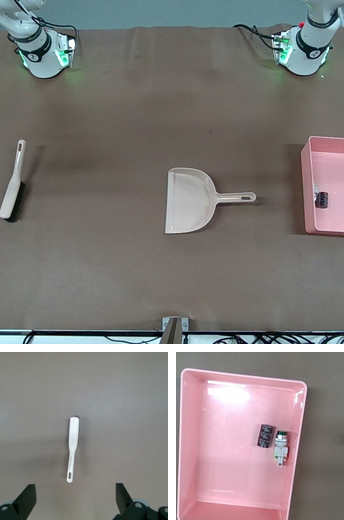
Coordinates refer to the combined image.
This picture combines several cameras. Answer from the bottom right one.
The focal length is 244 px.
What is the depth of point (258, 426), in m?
0.586
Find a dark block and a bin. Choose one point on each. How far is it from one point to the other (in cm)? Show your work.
Dark block: pixel (265, 436), depth ≈ 57.3 cm
Bin: pixel (230, 443), depth ≈ 59.5 cm
Gap in the image plane ≈ 8.6 cm
Depth gap = 59.5 − 57.3 = 2.2 cm
Straight-line distance = √(gap in the image plane² + depth gap²) = √(8.6² + 2.2²) = 8.9 cm
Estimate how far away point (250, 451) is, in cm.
60.0
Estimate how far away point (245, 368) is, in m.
0.554
